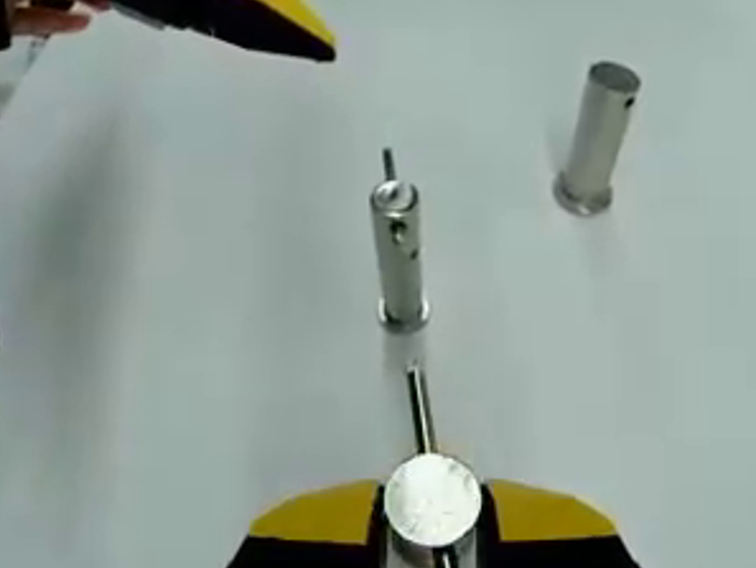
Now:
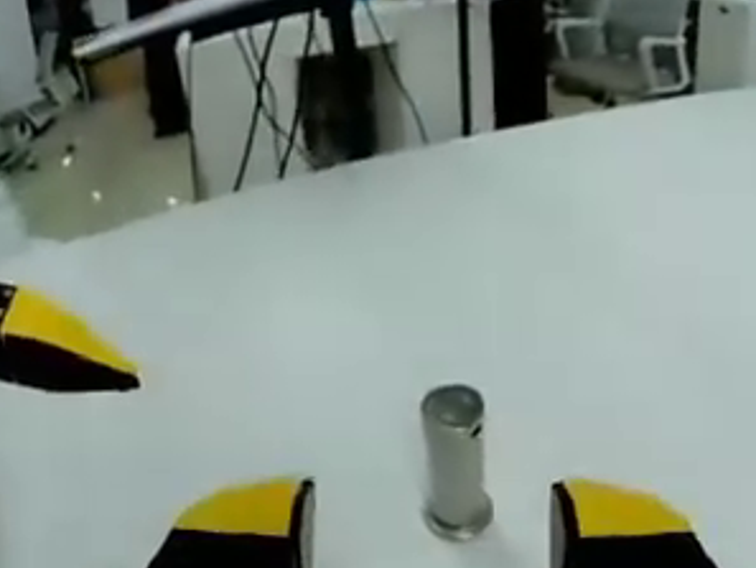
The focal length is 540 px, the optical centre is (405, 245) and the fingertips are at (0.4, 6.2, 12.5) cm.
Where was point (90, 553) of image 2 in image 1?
[229, 197]
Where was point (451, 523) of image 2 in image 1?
[575, 195]
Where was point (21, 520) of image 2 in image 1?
[166, 164]
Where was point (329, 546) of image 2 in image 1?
[457, 194]
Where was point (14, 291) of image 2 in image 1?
out of view
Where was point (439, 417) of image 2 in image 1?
[602, 80]
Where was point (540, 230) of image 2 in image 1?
[693, 14]
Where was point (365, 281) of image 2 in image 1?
[531, 8]
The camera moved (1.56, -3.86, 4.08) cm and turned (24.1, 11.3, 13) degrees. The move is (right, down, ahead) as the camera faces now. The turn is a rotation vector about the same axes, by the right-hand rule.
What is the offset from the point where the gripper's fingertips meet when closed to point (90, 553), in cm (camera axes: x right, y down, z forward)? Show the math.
In image 1: (229, 197)
Lens distortion: too large to triangulate
Estimated depth: about 16.8 cm
Right of the camera: about -13.1 cm
Down from the camera: about 12.8 cm
Offset = (right, down, depth) - fingertips = (-13.1, 12.8, 16.8) - (0.4, 6.2, 12.5) = (-13.5, 6.6, 4.3) cm
If I closed now, would that point be between the fingertips? no
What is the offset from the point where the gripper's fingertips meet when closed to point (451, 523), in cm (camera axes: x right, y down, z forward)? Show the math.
In image 1: (575, 195)
Lens distortion: too large to triangulate
Estimated depth: about 17.6 cm
Right of the camera: about 1.7 cm
Down from the camera: about 10.0 cm
Offset = (right, down, depth) - fingertips = (1.7, 10.0, 17.6) - (0.4, 6.2, 12.5) = (1.3, 3.8, 5.1) cm
If I closed now, would that point be between the fingertips? no
